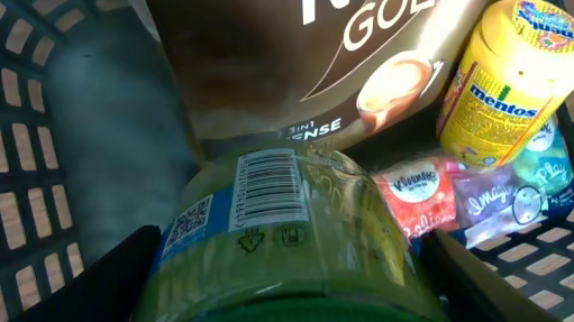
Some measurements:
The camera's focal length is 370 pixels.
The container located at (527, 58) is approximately 5.4 cm in width.
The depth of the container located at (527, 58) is 17.4 cm.
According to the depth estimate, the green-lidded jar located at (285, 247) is 6.5 cm from the camera.
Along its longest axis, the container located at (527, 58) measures 9.9 cm.
